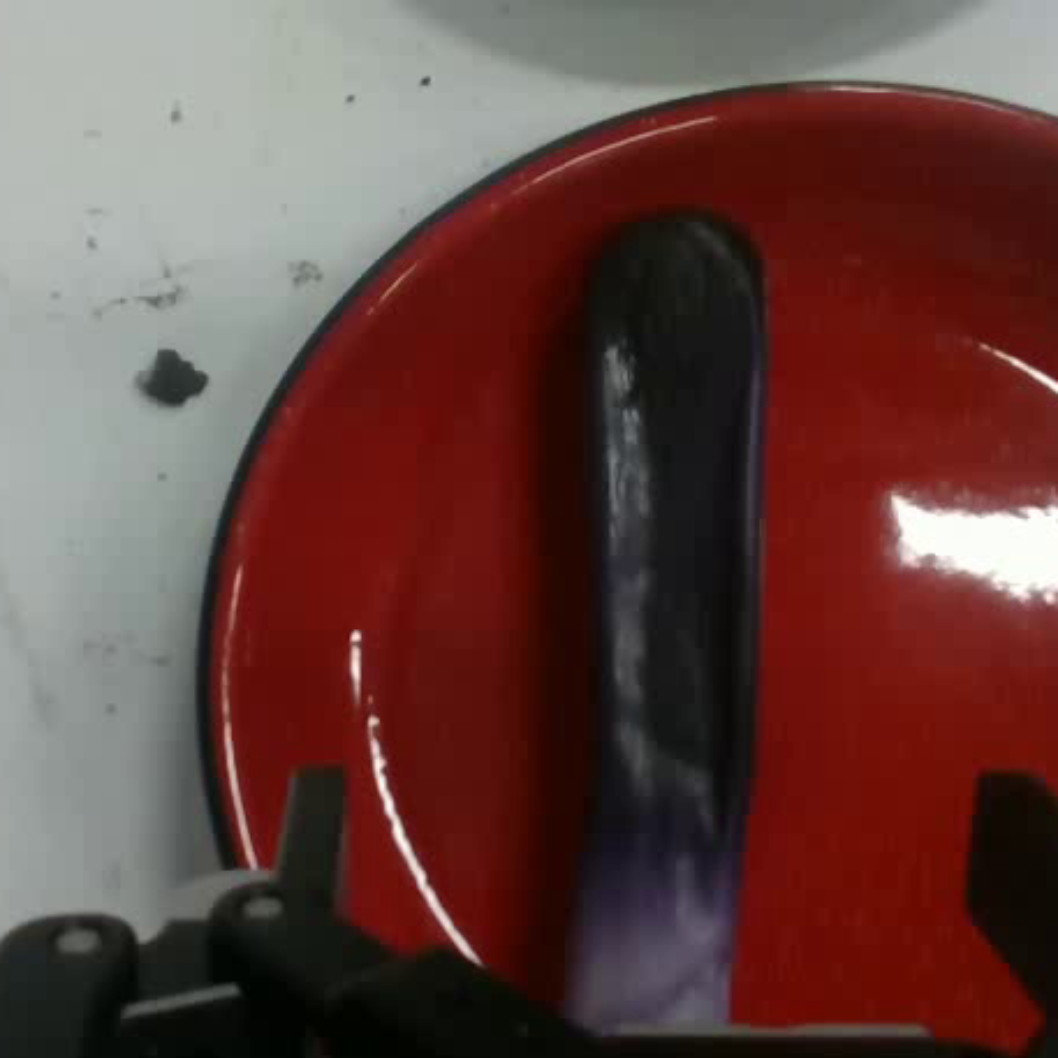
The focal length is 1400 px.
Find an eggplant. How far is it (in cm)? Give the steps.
Pixel: (677, 299)
Opposite edges: (596, 620), (758, 624)
Span in the image = √((758 - 596)² + (624 - 620)²) = 162 px
Actual span ≈ 3.0 cm
Distance = focal length · actual span / span in the image = 1400 · 3.0 / 162 = 25.9 cm
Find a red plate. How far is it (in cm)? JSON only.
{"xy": [959, 244], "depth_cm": 30.3}
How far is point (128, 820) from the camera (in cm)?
30.2
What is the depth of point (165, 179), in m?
0.349
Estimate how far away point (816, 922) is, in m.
0.280
